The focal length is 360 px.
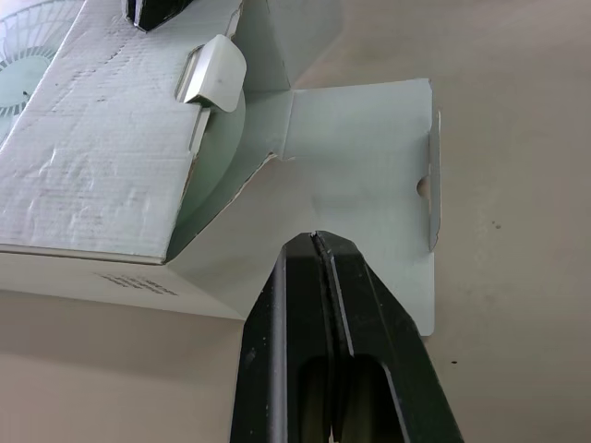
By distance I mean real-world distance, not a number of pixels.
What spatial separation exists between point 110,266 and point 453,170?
0.16 m

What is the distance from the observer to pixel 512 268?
16.0 cm

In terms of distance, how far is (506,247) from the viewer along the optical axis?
0.17 meters

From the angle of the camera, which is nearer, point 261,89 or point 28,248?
point 28,248

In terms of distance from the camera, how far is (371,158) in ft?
0.66

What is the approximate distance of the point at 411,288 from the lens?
0.538 ft

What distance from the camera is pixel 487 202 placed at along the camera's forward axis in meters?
0.18

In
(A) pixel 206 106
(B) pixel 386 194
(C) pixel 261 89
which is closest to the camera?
(A) pixel 206 106

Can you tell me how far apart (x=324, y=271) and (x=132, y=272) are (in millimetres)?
70

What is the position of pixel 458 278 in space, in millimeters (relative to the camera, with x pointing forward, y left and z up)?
(163, -74, -26)

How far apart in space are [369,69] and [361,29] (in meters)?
0.04

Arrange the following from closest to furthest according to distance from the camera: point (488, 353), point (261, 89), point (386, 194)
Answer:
point (488, 353)
point (386, 194)
point (261, 89)

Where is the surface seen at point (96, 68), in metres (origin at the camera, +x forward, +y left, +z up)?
(0.145, 0.081, 0.062)

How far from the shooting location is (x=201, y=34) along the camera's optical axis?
14.1 centimetres

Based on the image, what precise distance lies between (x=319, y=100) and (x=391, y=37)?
6.9 centimetres

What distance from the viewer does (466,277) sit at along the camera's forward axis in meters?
0.16

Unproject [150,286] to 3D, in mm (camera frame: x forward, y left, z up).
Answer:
(132, 53, -24)

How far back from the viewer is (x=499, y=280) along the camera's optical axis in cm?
15.9

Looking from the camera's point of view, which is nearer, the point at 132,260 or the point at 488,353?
the point at 132,260

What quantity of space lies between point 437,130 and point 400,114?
0.02 metres

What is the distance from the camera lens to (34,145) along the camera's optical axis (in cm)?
13.2

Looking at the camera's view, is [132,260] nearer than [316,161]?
Yes

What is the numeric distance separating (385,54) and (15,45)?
20.2 centimetres
